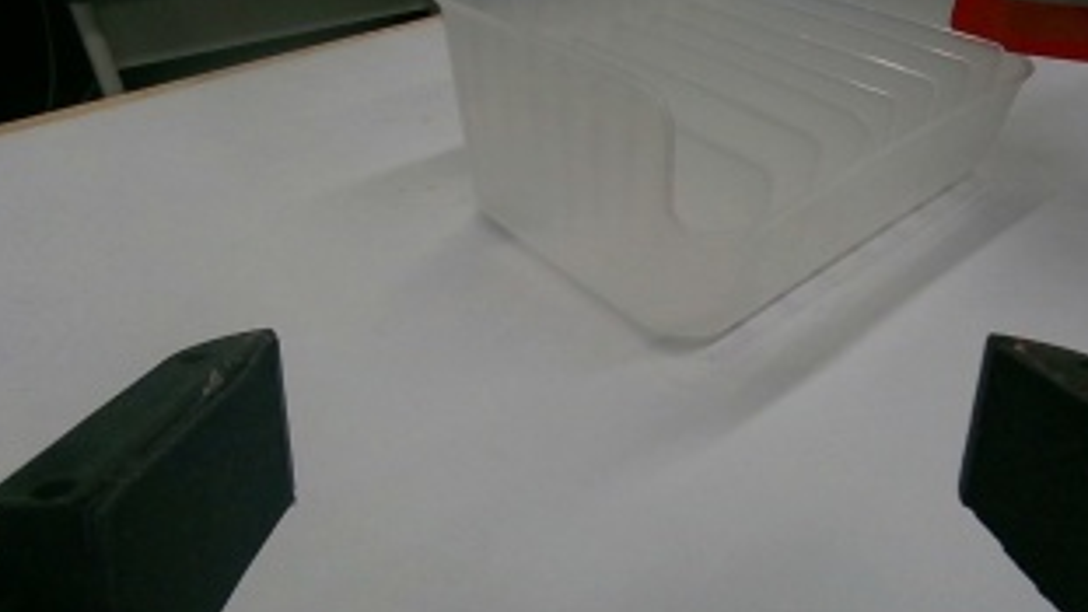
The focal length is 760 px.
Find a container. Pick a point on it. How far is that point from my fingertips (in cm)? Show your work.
Where the fingertips would meet: pixel (617, 372), depth ≈ 11.4 cm
Container: pixel (771, 131), depth ≈ 27.6 cm
Forward = object depth - fingertip depth = 27.6 - 11.4 = 16.2 cm
Right of the fingertips ≈ 7.0 cm
Down from the fingertips ≈ -7.7 cm
Straight-line distance = √(forward² + right² + down²) = √(16.2² + 7.0² + (-7.7)²) = 19.3 cm
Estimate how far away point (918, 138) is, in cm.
28.2
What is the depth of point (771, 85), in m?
0.307
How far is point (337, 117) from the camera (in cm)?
39.9
